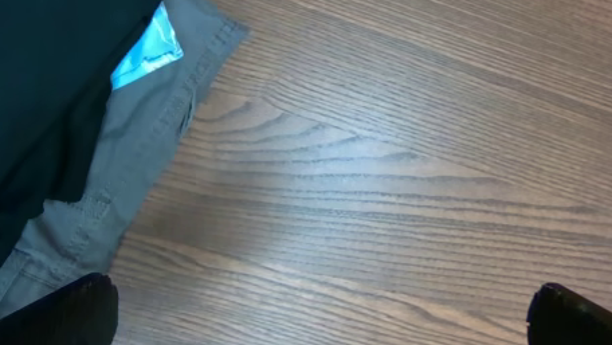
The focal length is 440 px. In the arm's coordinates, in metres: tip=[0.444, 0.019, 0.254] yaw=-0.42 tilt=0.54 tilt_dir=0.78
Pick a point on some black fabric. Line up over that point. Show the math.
Black fabric: at (27, 3)
Where the gripper would land: (256, 201)
Error right in the picture ≈ -0.119 m
Error up in the picture ≈ 0.108 m
Picture right, in the arm's axes = (cos(yaw), sin(yaw)) = (cos(-0.42), sin(-0.42)) = (0.913, -0.408)
Picture up, in the arm's axes = (-sin(yaw), cos(yaw)) = (0.408, 0.913)
Move = error right × picture right + error up × picture up = -0.119 × (0.913, -0.408) + 0.108 × (0.408, 0.913) = (-0.065, 0.147) m
Goal = tip + move = (0.444, 0.019) + (-0.065, 0.147) = (0.379, 0.166) m
Distance to move = √((-0.065)² + 0.147²) = 0.161 m
Lined up before moving (within 0.02 m)? 0.161 ≥ 0.02, so no
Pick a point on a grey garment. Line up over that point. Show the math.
Grey garment: at (66, 246)
Where the gripper would land: (256, 201)
Error right in the picture ≈ -0.119 m
Error up in the picture ≈ -0.021 m
Picture right, in the arm's axes = (cos(yaw), sin(yaw)) = (cos(-0.42), sin(-0.42)) = (0.913, -0.408)
Picture up, in the arm's axes = (-sin(yaw), cos(yaw)) = (0.408, 0.913)
Move = error right × picture right + error up × picture up = -0.119 × (0.913, -0.408) + (-0.021) × (0.408, 0.913) = (-0.117, 0.029) m
Goal = tip + move = (0.444, 0.019) + (-0.117, 0.029) = (0.327, 0.048) m
Distance to move = √((-0.117)² + 0.029²) = 0.121 m
Lined up before moving (within 0.02 m)? 0.121 ≥ 0.02, so no
